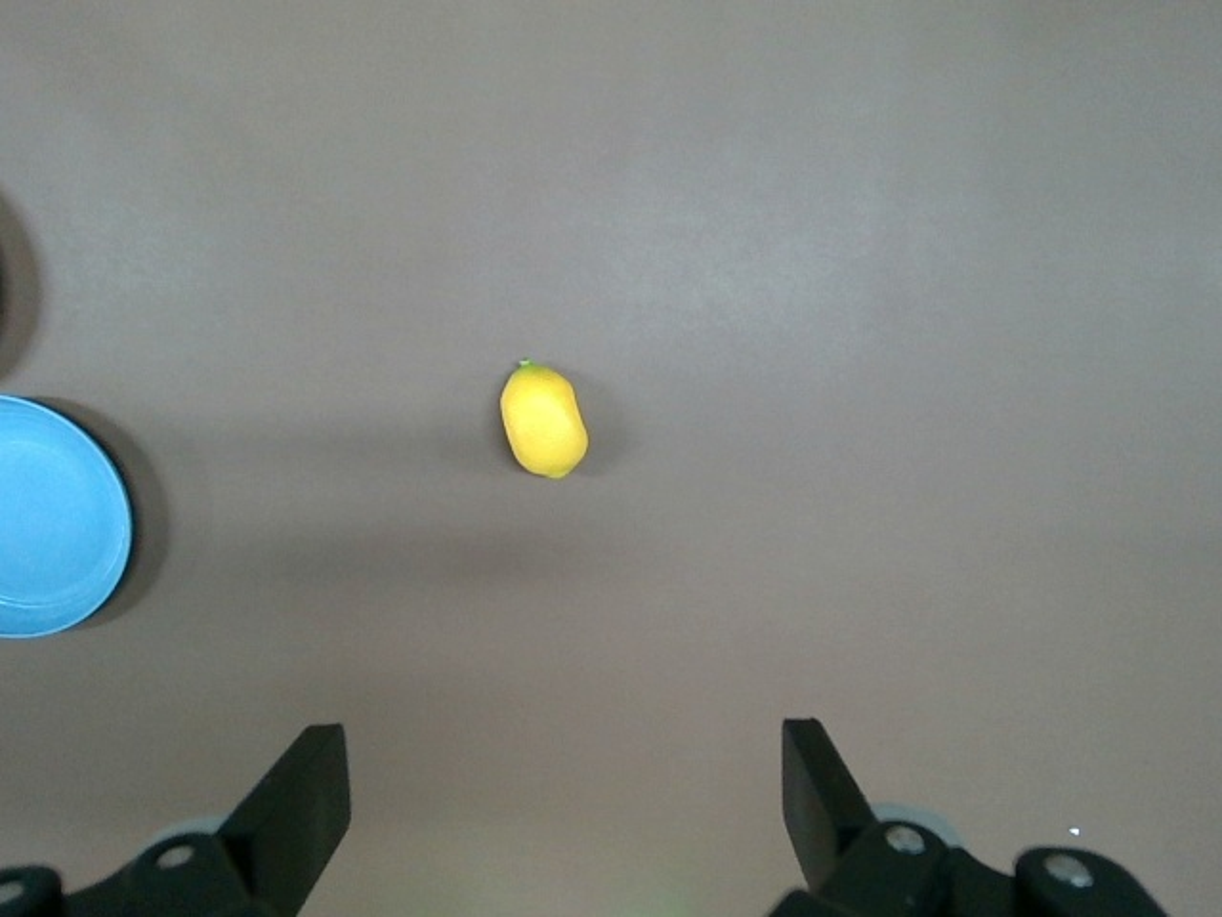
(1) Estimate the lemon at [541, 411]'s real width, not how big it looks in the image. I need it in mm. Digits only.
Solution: 54
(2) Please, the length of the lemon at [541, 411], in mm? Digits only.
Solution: 92
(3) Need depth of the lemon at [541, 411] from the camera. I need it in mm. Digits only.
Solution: 531
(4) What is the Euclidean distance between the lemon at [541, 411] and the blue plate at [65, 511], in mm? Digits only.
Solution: 402
